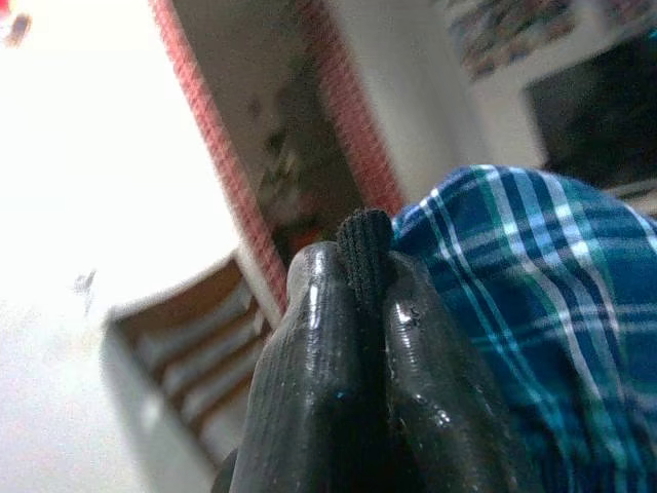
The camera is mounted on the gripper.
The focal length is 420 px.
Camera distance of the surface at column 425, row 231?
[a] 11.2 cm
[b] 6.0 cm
[a]
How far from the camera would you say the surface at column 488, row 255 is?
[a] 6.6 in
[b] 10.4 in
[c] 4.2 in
[c]
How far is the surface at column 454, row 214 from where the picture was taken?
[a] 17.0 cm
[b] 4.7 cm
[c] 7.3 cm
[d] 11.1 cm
[d]
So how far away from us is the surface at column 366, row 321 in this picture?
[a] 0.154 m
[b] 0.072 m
[b]
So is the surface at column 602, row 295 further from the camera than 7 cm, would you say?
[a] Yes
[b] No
[a]
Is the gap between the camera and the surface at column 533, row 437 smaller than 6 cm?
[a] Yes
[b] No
[b]
